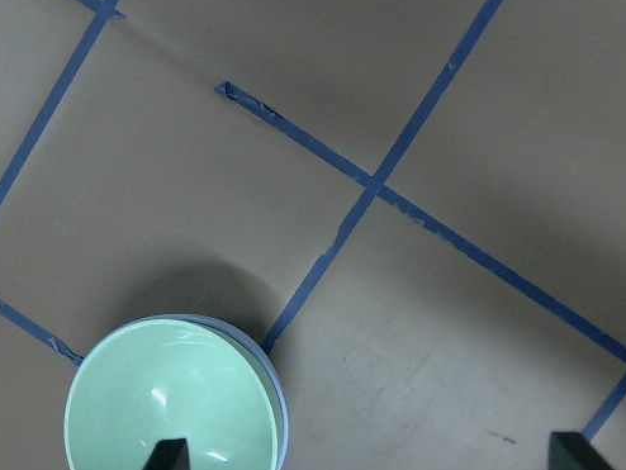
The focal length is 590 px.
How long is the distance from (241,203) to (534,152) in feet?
0.710

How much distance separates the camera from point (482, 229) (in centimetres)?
42.8

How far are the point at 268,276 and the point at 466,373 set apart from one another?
0.544ft

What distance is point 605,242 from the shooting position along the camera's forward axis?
1.386 ft

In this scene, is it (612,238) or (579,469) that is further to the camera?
(612,238)

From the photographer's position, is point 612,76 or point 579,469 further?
point 612,76

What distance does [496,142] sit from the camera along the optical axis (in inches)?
16.56

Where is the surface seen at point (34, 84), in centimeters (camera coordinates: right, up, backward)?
(-20.6, 11.2, -43.6)

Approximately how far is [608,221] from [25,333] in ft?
1.469

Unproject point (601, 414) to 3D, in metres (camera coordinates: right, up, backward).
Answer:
(0.212, -0.133, -0.429)

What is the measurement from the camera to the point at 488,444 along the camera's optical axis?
0.442 metres

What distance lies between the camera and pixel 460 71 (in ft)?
1.368

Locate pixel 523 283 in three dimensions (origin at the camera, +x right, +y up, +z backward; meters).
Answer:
(0.153, -0.035, -0.423)

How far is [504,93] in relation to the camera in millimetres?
417

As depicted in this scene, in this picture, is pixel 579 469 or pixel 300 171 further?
pixel 300 171

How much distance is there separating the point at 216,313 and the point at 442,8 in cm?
27.9

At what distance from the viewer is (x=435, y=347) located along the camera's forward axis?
43.7 centimetres

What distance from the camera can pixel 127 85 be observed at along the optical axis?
1.422 ft

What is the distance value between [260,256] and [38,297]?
176mm

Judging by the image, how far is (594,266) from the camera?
425 millimetres

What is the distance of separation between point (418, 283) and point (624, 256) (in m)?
0.149
